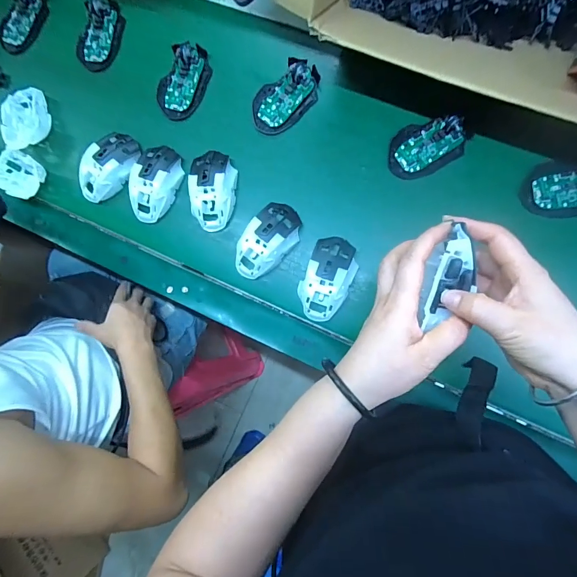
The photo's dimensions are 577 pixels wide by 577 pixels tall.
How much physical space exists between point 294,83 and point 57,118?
1.305 feet

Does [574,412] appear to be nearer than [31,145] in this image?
Yes

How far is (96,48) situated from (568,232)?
77.5cm

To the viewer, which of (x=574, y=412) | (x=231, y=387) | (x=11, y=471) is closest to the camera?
(x=574, y=412)

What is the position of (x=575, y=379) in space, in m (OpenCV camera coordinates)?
(0.189, 0.060, 0.240)

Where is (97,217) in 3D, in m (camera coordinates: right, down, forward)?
(-0.307, -0.114, 0.587)

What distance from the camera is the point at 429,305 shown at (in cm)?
28.0

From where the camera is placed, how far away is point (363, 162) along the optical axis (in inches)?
20.77

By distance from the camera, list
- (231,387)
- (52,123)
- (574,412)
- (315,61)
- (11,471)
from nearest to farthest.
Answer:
(574,412) → (11,471) → (315,61) → (52,123) → (231,387)

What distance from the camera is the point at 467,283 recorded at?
27.5 cm

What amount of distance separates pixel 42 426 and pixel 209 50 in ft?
1.928

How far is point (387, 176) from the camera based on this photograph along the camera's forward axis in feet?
1.702

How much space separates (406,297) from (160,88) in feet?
1.723

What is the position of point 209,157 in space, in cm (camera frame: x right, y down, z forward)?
(-11.8, -19.4, 54.2)

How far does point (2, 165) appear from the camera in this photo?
0.595 metres

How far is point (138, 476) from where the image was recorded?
46.8 centimetres

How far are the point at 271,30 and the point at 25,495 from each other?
0.686 meters

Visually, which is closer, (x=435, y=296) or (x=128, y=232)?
(x=435, y=296)

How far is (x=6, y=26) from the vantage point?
0.620 m

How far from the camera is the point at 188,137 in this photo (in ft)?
1.865

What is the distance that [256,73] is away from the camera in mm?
553

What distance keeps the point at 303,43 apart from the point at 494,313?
49.4 cm

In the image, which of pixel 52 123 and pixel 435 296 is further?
pixel 52 123
